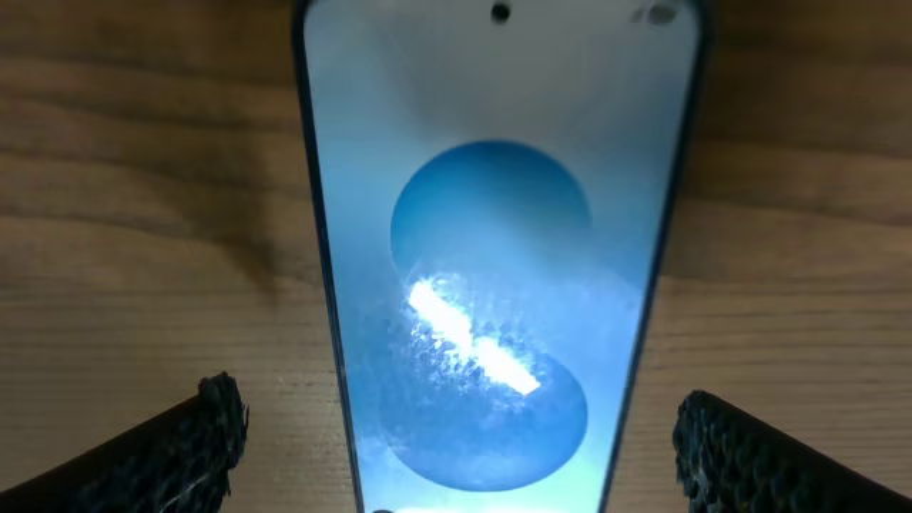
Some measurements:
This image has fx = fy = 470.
Input: How far left or right should I steer the arm to line up with the phone @ (495, 111)?
Output: right: 0.8 centimetres
Input: What is the projected distance from the fingertips to the phone @ (495, 111) along the approach direction?
Output: roughly 2.4 centimetres
Input: From the end effector's own viewpoint, up or down to point at the phone @ (495, 111)?
Output: up
